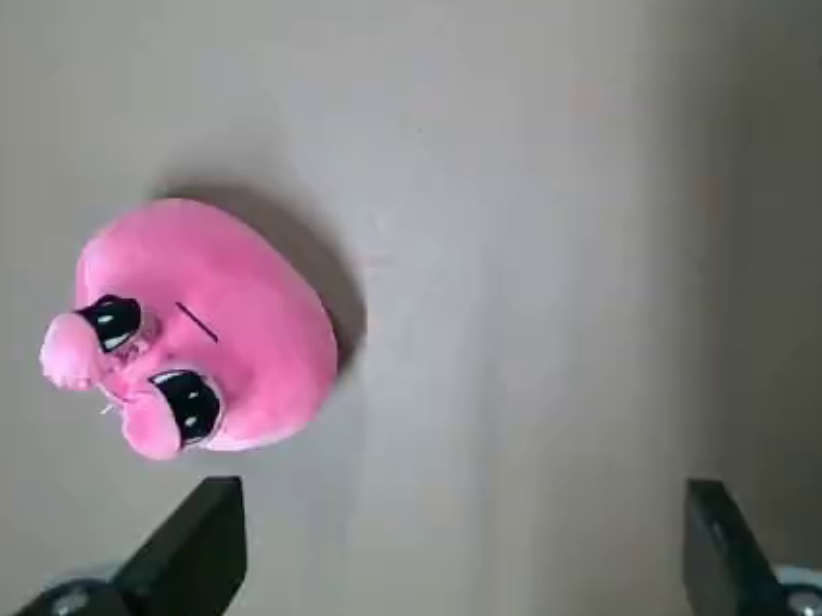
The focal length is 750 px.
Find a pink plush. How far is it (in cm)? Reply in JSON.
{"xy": [199, 355], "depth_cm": 47.0}
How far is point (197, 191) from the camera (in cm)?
58.1
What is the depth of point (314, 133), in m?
0.569
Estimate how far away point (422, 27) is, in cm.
55.1
